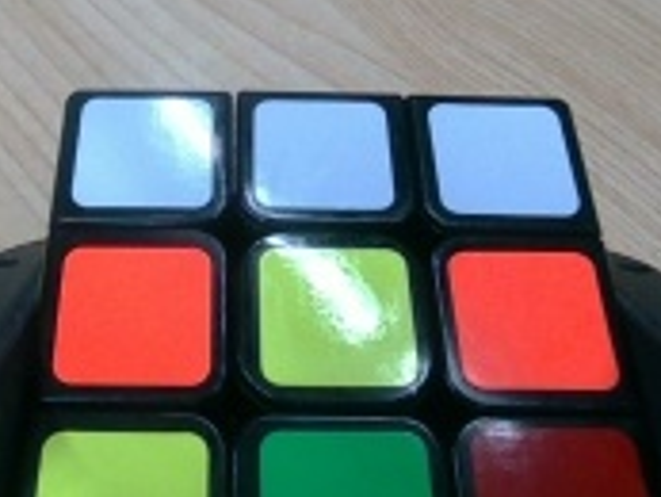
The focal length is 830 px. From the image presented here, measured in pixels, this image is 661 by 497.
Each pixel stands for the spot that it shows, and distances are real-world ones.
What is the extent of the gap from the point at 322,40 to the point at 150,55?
3.6 cm

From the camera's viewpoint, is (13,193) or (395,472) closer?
(395,472)

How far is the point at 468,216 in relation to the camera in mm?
86

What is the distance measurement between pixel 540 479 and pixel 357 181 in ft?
0.107

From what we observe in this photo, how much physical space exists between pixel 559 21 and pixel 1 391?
15.5cm

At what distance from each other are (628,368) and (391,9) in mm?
121

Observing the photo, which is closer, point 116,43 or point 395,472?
point 395,472

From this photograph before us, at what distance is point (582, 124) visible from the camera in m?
0.172

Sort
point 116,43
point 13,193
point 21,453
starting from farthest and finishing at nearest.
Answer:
point 116,43
point 13,193
point 21,453

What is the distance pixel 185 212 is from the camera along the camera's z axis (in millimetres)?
81

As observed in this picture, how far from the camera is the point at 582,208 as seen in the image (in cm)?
8.9

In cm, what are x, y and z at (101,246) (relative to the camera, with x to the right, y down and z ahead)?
(-2.2, 0.0, 7.9)

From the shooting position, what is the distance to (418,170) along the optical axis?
0.088m

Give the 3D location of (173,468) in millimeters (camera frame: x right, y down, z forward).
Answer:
(-14, 19, 72)

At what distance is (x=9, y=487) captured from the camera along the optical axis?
2.76 inches

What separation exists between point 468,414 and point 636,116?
117 mm

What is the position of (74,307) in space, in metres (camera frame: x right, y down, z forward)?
(-0.024, 0.006, 0.077)

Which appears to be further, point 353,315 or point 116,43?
point 116,43

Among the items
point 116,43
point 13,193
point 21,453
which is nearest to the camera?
point 21,453

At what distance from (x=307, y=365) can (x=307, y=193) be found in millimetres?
18

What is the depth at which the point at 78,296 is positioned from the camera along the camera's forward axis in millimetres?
77

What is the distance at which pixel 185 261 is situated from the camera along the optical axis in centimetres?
7.8

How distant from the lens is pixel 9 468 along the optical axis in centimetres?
7.0
